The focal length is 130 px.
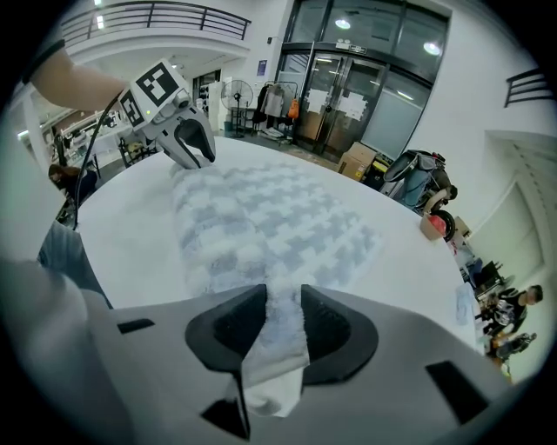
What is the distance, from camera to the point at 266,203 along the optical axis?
0.760 feet

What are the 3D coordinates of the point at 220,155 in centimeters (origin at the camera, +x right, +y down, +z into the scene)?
(-18.6, -20.2, 35.9)

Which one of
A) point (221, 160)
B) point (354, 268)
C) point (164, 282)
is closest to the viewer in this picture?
point (164, 282)

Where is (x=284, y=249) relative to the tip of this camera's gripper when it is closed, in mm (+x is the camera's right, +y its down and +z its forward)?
(11, -15, 68)

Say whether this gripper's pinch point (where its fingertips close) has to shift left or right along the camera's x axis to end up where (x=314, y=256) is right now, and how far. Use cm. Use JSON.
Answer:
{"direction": "right", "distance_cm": 5.3}

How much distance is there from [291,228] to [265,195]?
0.089 m

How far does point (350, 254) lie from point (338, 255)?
2.5cm

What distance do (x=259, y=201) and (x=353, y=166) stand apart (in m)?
2.386

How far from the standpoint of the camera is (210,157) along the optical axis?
0.230m

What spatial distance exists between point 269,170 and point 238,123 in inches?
167.19

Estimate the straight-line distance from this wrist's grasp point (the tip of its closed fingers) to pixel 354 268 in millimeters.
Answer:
138

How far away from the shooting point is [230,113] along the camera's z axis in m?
3.223

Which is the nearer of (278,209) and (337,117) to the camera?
(278,209)

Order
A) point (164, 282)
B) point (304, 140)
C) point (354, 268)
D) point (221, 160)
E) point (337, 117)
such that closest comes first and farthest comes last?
point (164, 282) < point (354, 268) < point (221, 160) < point (337, 117) < point (304, 140)

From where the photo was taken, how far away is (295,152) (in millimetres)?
2979

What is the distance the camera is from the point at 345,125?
2434 millimetres

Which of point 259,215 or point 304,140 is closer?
point 259,215

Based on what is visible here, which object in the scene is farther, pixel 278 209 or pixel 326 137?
pixel 326 137

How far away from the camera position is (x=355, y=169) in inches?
79.78

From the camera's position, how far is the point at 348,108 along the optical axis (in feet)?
7.119

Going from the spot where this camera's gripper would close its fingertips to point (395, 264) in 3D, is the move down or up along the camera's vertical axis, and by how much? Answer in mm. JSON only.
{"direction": "down", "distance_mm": 32}

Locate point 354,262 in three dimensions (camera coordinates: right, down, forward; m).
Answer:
(0.114, 0.064, 0.184)

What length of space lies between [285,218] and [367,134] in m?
3.334

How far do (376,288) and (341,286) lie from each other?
0.218 ft

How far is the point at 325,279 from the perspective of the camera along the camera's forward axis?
6.15 inches

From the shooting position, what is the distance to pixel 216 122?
3.590m

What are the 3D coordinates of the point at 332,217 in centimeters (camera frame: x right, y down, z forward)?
(9.9, -0.6, 24.5)
